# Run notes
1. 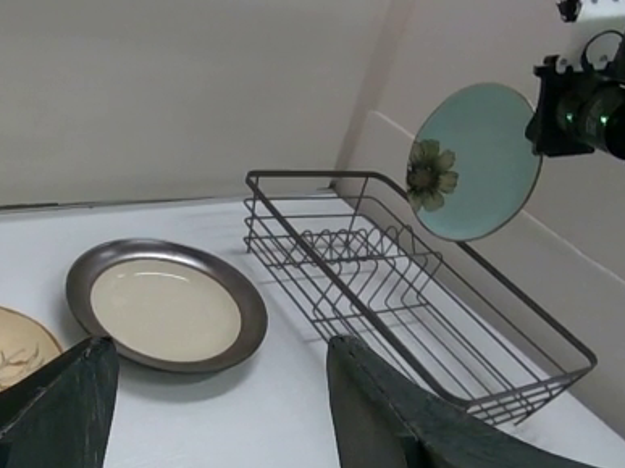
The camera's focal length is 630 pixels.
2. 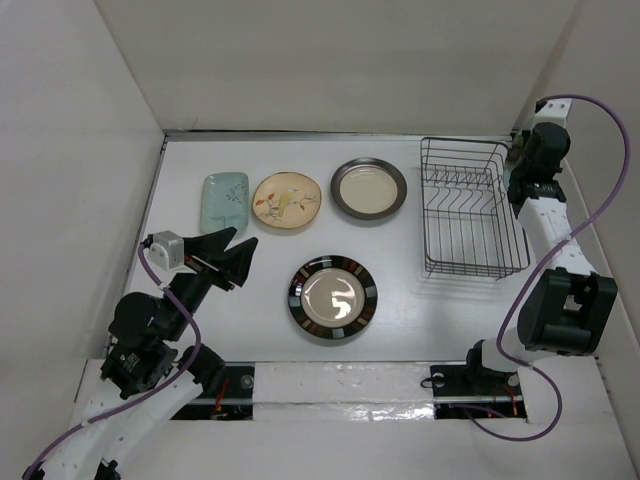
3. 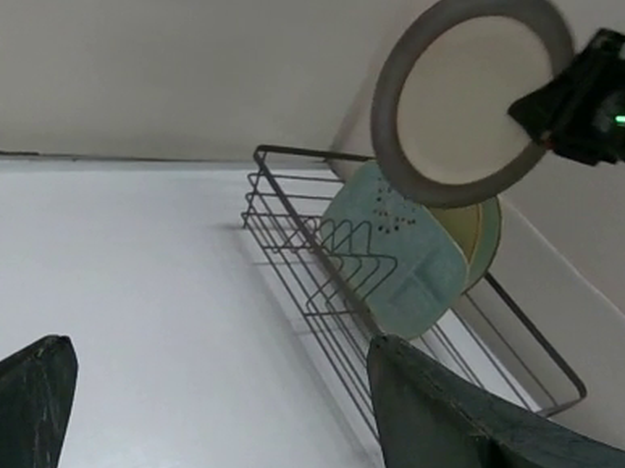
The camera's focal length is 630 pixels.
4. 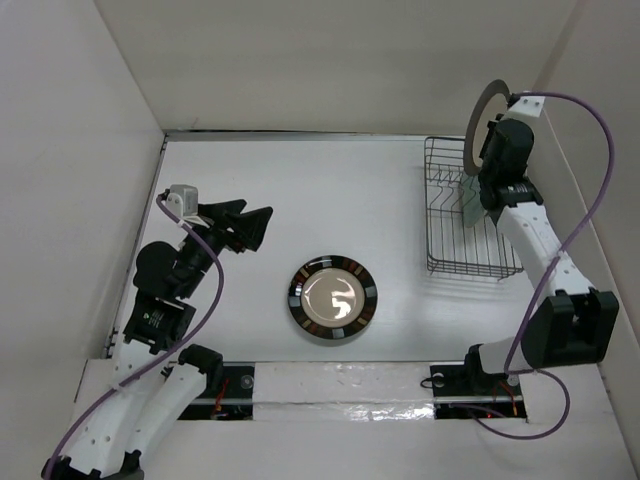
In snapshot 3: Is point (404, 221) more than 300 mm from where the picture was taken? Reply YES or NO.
YES
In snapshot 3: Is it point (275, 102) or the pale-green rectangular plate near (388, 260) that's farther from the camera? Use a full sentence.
Of point (275, 102) and the pale-green rectangular plate near (388, 260), the one farther from the camera is point (275, 102).
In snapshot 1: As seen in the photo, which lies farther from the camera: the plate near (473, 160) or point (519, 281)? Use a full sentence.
When the plate near (473, 160) and point (519, 281) are compared by camera distance, the farther is point (519, 281).
